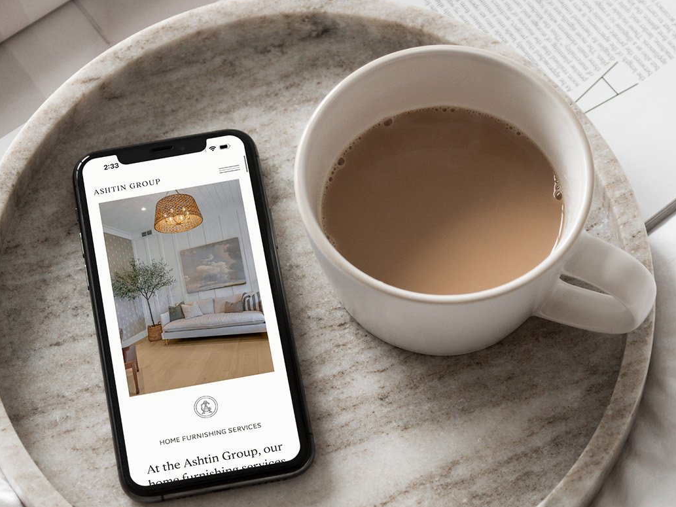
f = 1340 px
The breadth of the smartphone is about 7.5 cm.
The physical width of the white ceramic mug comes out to 11.2 cm.
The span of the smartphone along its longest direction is 14.0 cm.
